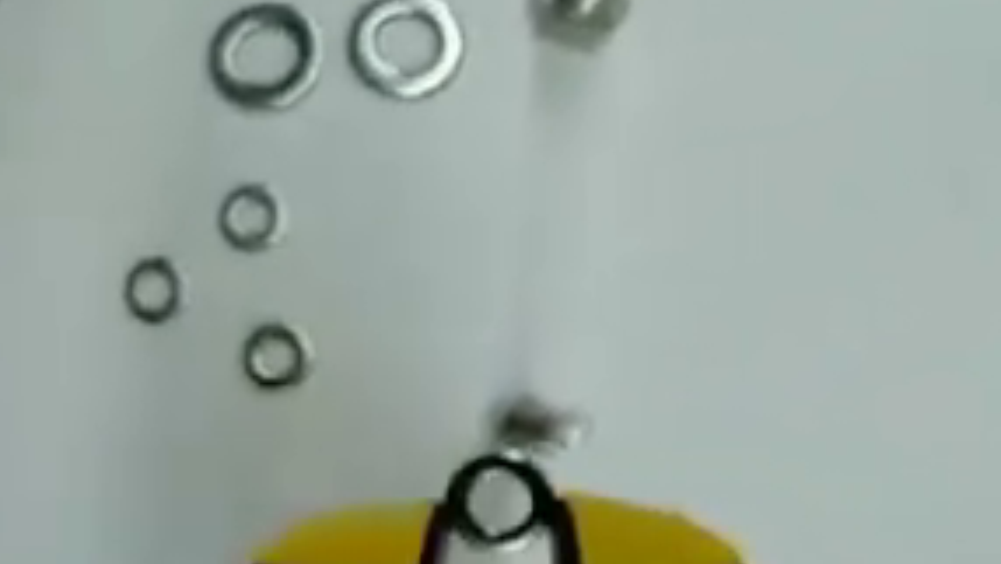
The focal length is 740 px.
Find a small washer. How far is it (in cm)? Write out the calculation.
Pixel: (404, 5)
Edges: (351, 45), (460, 45)
Apparent size = 460 - 351 = 109 px
True size: about 3.4 cm
Depth = focal length * true size / apparent size = 740 * 3.4 / 109 = 23.1 cm
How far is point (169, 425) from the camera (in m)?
0.191
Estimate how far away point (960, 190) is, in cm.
24.4
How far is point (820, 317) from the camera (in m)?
0.222
